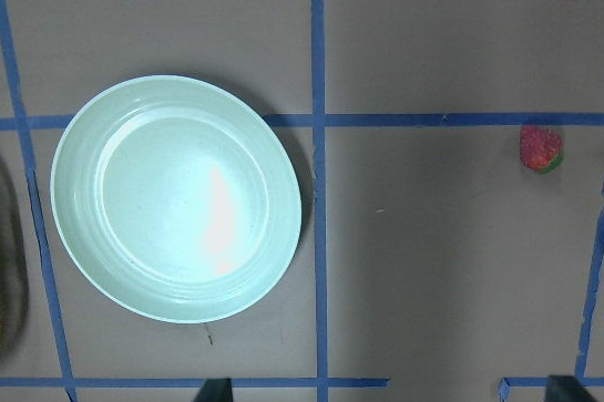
Along the gripper's pointing direction, how far is the fingertip plane from the mint-green plate at <177, 210>? -> 0.277 m
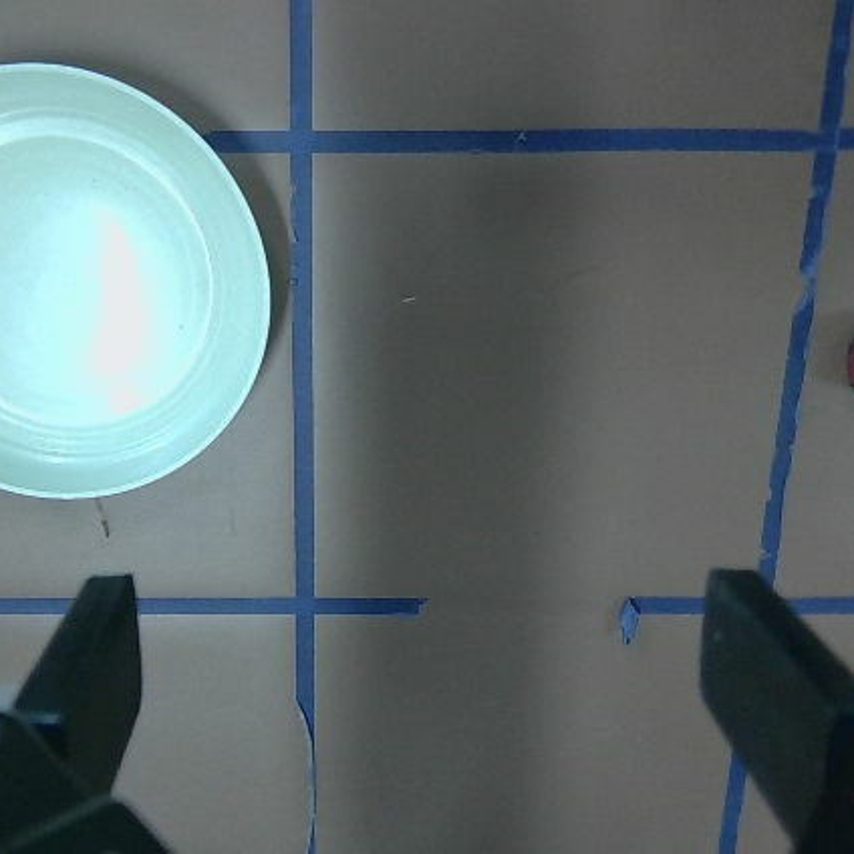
Along the gripper's pointing direction, how far is the fingertip plane from the mint-green plate at <49, 264>? -> 0.287 m
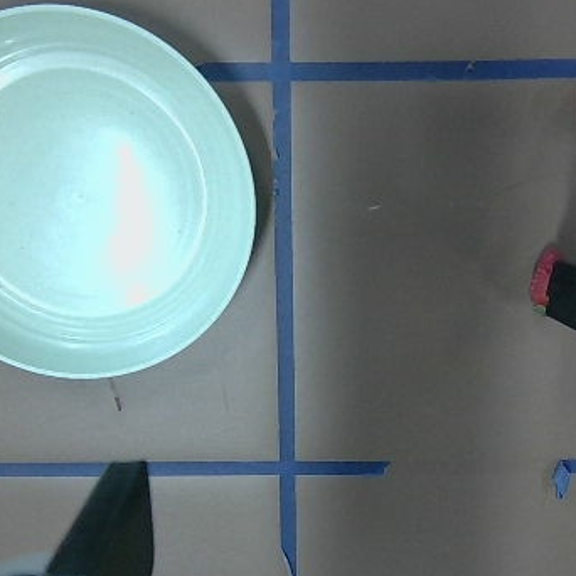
Along the gripper's pointing direction, how far is the fingertip plane from the mint-green plate at <66, 172>? -> 0.279 m
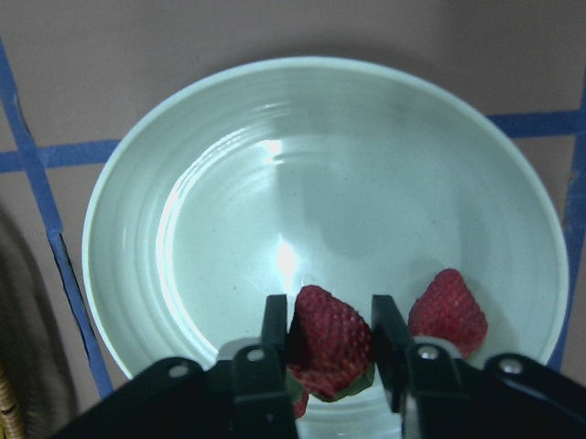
Along the gripper's pointing direction, how far is the fingertip plane from the mint-green plate at <342, 176>? -> 0.030 m
